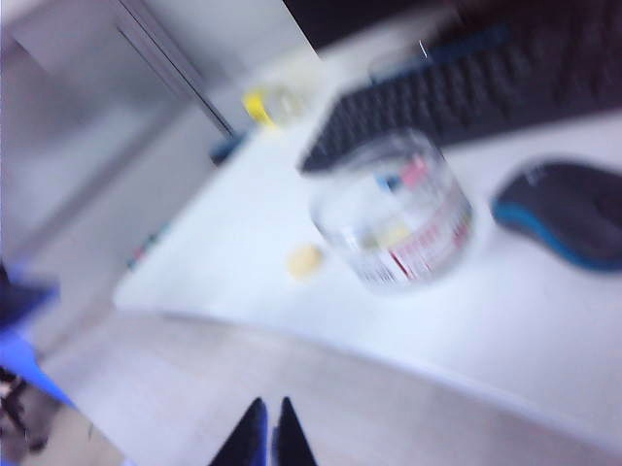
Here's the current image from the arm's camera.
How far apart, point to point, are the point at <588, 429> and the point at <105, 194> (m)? 0.841 metres
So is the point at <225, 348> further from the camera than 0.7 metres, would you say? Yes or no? No
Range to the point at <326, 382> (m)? 0.370 metres
